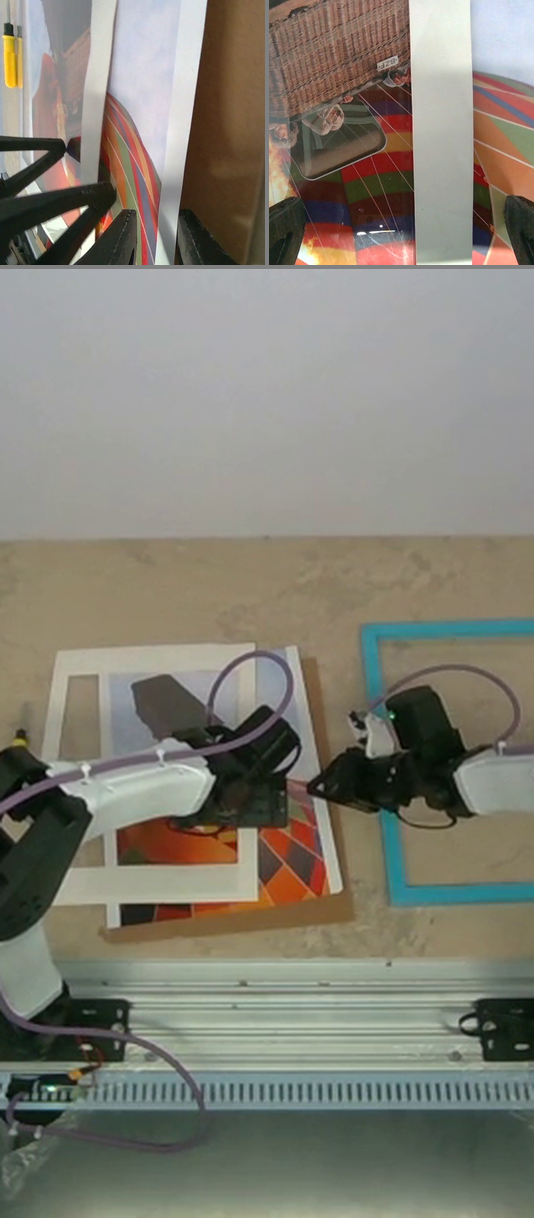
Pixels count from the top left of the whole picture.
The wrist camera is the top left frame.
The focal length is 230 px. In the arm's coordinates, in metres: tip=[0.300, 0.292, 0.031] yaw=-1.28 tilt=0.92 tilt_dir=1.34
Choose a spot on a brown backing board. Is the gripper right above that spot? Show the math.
Brown backing board: at (238, 118)
Spot straight below the gripper: (175, 215)
Gap right in the picture ≈ 0.027 m
Gap up in the picture ≈ 0.042 m
Picture right, in the arm's axes = (cos(yaw), sin(yaw)) = (cos(-1.28), sin(-1.28)) = (0.287, -0.958)
Picture up, in the arm's axes = (-sin(yaw), cos(yaw)) = (0.958, 0.287)
Move = gap right × picture right + gap up × picture up = 0.027 × (0.287, -0.958) + 0.042 × (0.958, 0.287) = (0.048, -0.014) m
Target = tip + move = (0.300, 0.292) + (0.048, -0.014) = (0.348, 0.278) m
Distance to move = √(0.048² + (-0.014)²) = 0.050 m
Lined up (within 0.02 m)? 0.050 ≥ 0.02, so no
